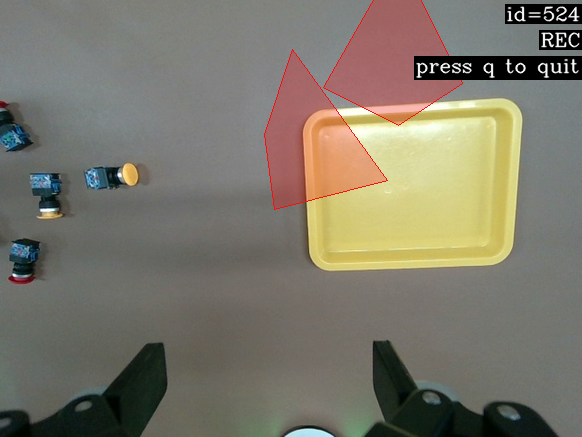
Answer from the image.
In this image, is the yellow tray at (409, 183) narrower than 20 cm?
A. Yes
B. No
B. No

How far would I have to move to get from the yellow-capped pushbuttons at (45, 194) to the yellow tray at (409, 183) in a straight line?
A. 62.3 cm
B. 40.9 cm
A. 62.3 cm

